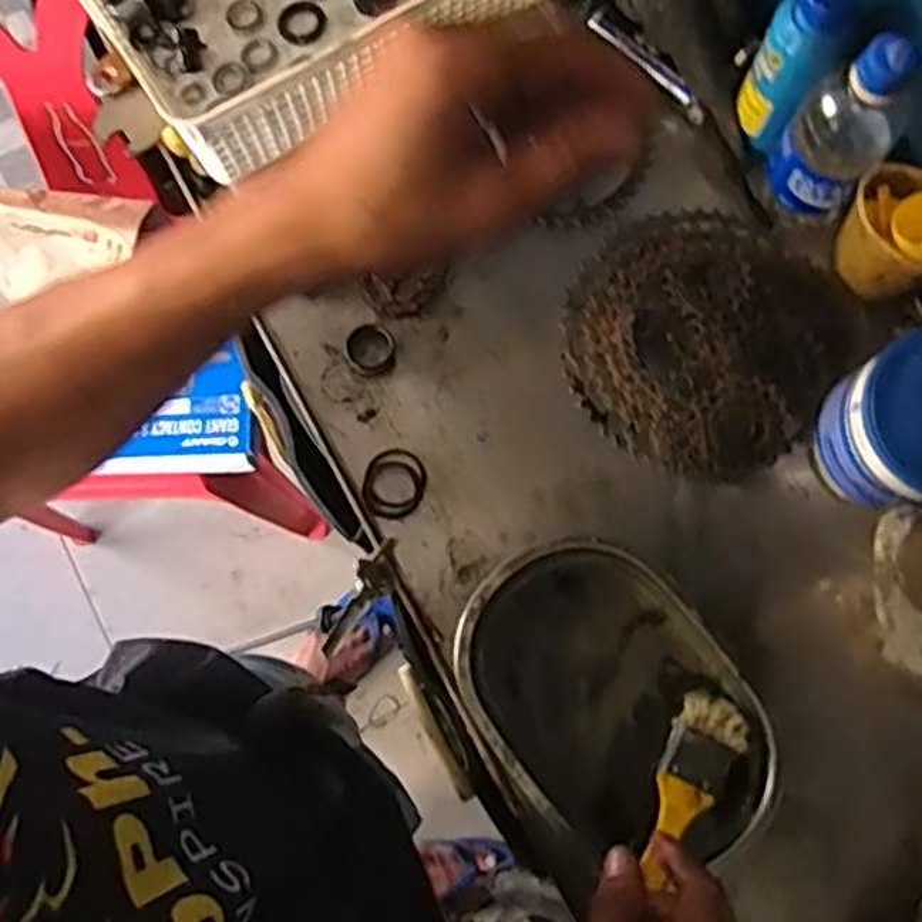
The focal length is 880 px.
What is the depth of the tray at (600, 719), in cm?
56.1
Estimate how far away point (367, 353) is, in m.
0.61
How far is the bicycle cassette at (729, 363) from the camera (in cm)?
61.5
